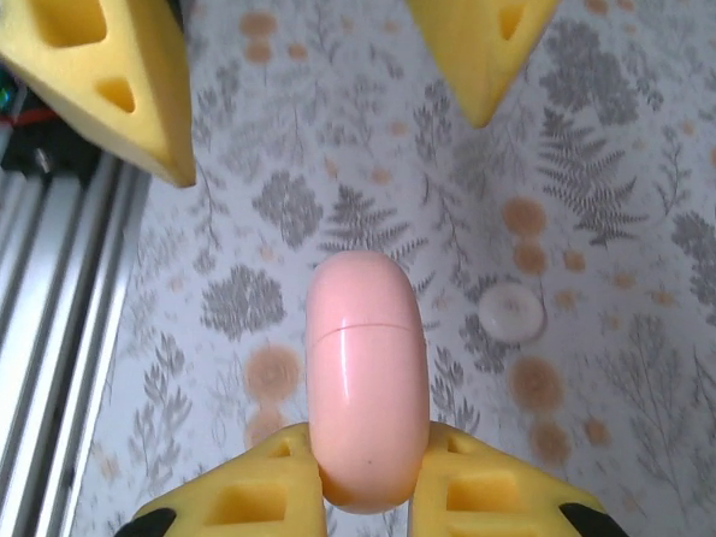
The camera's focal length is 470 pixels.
Input: Which of the point at [203, 240] and the point at [206, 459] is at the greater distance from the camera?
Output: The point at [203, 240]
Input: Which of the point at [358, 208] and the closed pink charging case at [366, 383] is at the greater distance from the camera?
Output: The point at [358, 208]
Input: How far into the scene is the point at [308, 172], counting from the camera, in inches?
Output: 16.2 in
Input: Give an estimate of the distance between the closed pink charging case at [366, 383] and the point at [203, 240]. I need it in inches.
Output: 13.0 in
Input: Along the viewing direction, how far away is the point at [25, 118], in inches?
Output: 15.3 in
Input: What's the depth to the point at [10, 137], in inches?
Output: 15.1 in
Input: At what distance from the camera does the point at [533, 148] appear, in inches?
Output: 17.6 in
